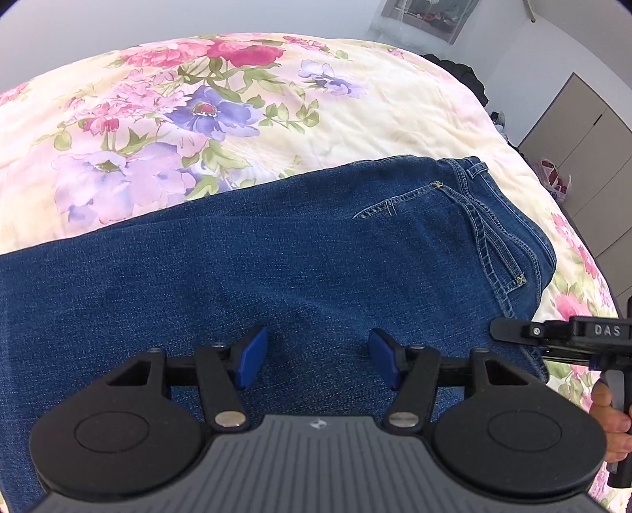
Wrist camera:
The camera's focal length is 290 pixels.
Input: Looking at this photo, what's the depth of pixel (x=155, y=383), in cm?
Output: around 7.1 cm
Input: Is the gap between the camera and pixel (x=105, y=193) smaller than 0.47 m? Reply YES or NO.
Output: YES
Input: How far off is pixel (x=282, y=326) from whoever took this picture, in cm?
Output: around 17.5 cm
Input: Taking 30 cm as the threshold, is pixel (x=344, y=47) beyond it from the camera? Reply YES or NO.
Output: YES
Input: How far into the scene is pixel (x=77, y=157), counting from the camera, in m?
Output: around 0.211 m
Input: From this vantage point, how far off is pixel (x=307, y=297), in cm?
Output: around 19.5 cm
